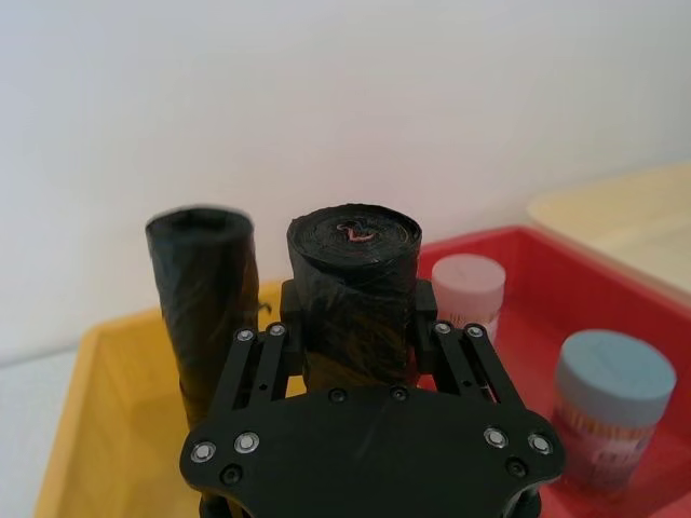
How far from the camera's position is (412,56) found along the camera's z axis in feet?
1.29

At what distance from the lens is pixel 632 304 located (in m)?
0.32

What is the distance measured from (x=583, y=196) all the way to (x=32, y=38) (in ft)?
1.97

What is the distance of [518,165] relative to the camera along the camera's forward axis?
511mm

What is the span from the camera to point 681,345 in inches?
11.48

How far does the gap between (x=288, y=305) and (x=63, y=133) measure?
0.844 ft

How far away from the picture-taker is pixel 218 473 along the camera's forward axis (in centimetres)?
9.7

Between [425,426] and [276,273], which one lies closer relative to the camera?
[425,426]

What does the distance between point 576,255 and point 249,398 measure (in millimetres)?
336

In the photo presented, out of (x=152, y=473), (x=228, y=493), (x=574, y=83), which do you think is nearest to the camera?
(x=228, y=493)

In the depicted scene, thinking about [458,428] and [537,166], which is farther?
[537,166]

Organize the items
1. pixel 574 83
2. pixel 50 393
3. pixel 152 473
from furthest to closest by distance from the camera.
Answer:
pixel 574 83
pixel 50 393
pixel 152 473

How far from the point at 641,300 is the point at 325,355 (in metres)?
0.28

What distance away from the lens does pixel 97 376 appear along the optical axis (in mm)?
304

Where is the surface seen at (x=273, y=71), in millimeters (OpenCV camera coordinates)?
(-57, -153, 343)

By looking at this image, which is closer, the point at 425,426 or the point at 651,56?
the point at 425,426

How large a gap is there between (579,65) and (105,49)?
0.49 metres

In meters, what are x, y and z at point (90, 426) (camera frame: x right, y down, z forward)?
(-0.159, 0.104, 0.263)

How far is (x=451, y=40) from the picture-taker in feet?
1.34

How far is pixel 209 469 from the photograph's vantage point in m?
0.10

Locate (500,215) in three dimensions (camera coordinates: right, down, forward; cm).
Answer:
(19.4, -5.7, 52.7)

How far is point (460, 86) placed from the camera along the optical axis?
0.43 metres

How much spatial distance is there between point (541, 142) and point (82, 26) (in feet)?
1.56
